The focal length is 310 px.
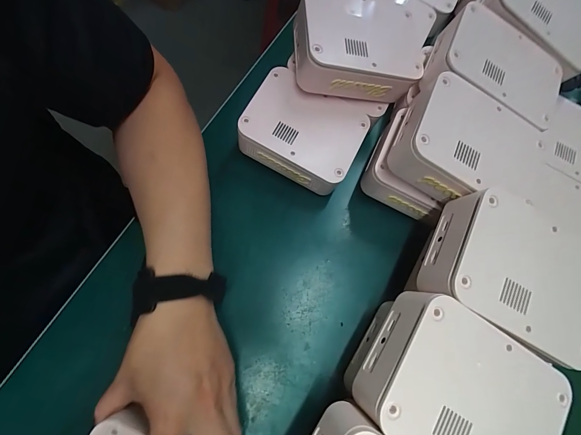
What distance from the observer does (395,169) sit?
296 millimetres

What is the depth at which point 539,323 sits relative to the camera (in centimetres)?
22.9

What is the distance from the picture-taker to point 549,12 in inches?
13.00

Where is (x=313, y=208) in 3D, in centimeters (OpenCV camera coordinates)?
(2.7, -1.1, 36.9)

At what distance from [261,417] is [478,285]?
0.23 meters

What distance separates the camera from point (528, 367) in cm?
21.9

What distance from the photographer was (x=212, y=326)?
10.37 inches

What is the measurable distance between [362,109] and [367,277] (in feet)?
0.62

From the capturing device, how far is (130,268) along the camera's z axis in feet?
1.10

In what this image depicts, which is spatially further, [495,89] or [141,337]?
[495,89]

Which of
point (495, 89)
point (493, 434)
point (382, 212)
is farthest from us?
point (382, 212)

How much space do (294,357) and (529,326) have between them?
0.20m

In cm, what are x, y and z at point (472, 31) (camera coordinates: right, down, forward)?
(17.1, -17.6, 29.4)

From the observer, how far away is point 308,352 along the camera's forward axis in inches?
12.42

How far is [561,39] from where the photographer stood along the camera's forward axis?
12.89 inches

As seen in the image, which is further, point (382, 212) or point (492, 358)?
point (382, 212)

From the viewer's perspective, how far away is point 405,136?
0.963ft

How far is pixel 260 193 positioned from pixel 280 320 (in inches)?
5.88

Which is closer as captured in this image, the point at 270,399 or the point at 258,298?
the point at 270,399

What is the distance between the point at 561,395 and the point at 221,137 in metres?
0.39

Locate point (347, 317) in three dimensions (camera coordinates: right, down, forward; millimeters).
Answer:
(59, 104, 326)

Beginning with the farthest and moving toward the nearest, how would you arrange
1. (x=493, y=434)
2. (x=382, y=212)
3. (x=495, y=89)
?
(x=382, y=212)
(x=495, y=89)
(x=493, y=434)

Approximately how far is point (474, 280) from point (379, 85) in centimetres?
21.2
